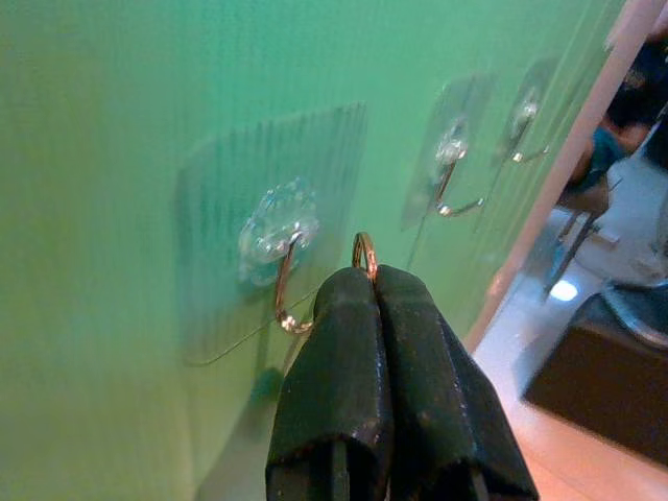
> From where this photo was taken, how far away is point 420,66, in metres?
Its depth is about 0.107 m.
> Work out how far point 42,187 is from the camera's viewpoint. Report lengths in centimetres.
5.1 cm.
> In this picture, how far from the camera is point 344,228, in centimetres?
I'd estimate 11.7 cm.
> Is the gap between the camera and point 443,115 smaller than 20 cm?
Yep.
